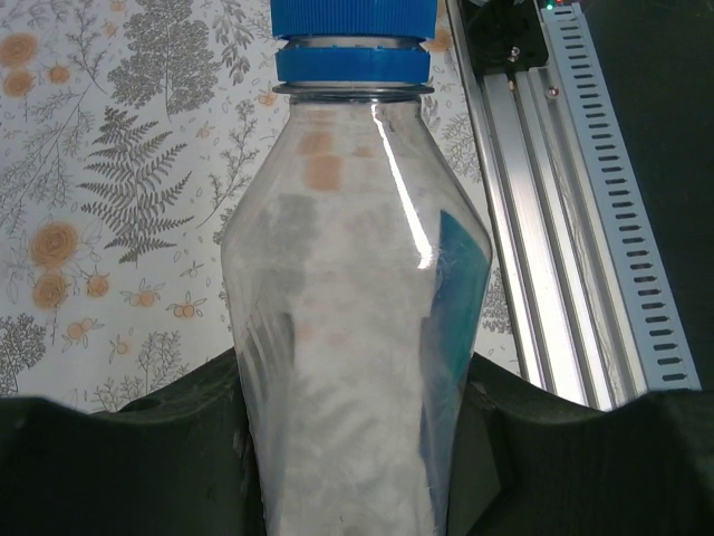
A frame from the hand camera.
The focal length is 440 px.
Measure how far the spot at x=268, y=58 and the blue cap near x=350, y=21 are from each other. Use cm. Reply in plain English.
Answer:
~39.4 centimetres
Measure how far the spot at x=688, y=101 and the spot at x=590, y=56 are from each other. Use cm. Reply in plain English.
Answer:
~9.7 centimetres
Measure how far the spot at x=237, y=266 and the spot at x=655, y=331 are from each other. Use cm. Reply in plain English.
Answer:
~37.2 centimetres
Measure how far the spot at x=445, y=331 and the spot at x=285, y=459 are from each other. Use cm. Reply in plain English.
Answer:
~4.1 centimetres
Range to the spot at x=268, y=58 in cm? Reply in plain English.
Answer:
Somewhere near 41.8 centimetres.
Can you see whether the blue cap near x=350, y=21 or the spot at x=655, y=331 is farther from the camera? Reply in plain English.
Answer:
The spot at x=655, y=331 is the more distant one.
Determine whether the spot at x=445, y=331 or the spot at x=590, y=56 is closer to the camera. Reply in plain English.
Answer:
It's the spot at x=445, y=331.
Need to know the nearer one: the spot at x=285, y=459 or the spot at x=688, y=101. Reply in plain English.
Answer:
Going with the spot at x=285, y=459.
